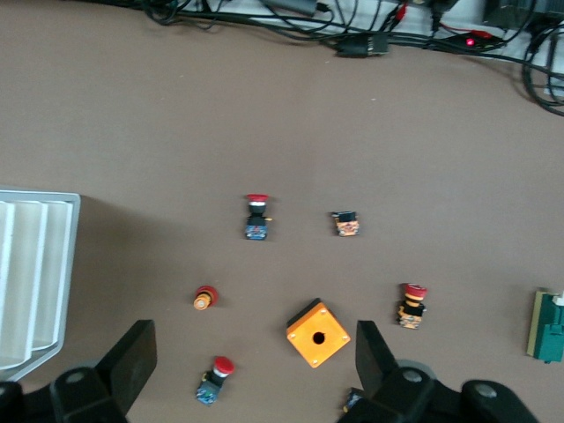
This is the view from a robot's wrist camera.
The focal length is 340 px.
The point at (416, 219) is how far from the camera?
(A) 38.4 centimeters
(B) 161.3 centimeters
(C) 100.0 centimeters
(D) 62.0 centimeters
D
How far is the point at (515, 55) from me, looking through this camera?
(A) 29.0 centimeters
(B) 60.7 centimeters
B
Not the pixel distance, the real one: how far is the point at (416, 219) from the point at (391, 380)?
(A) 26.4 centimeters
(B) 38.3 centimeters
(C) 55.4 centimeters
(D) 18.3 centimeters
C
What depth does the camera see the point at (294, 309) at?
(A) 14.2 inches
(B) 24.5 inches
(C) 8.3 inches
B
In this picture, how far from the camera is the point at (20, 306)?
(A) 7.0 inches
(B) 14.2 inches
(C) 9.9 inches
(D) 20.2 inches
D
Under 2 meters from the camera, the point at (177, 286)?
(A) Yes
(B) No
A
